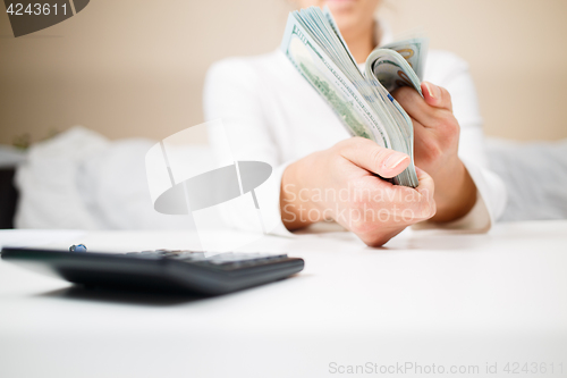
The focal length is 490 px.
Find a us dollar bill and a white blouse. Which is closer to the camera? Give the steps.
Us dollar bill: at (355, 84), depth ≈ 32.7 cm
White blouse: at (313, 126), depth ≈ 68.5 cm
Compare the depths: 32.7 < 68.5
Answer: us dollar bill
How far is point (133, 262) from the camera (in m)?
0.201
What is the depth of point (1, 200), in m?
0.880
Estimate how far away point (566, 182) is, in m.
0.836
